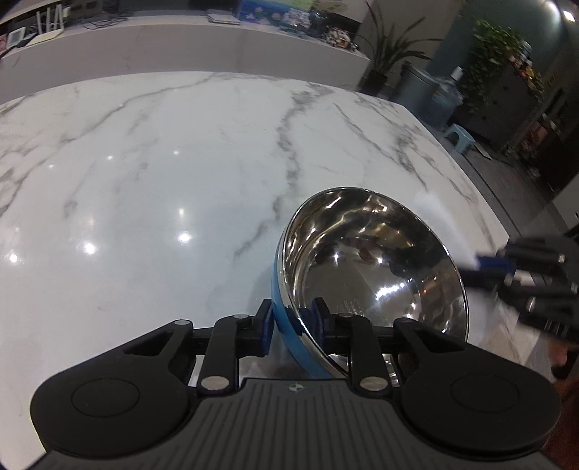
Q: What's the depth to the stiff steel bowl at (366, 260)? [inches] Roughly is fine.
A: 7 inches
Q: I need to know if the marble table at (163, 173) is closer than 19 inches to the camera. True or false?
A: true
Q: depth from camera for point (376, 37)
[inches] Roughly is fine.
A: 55 inches
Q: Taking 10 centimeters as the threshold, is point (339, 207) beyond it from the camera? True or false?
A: true
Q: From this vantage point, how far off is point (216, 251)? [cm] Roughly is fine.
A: 19 centimeters
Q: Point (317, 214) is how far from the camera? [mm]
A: 166 millimeters
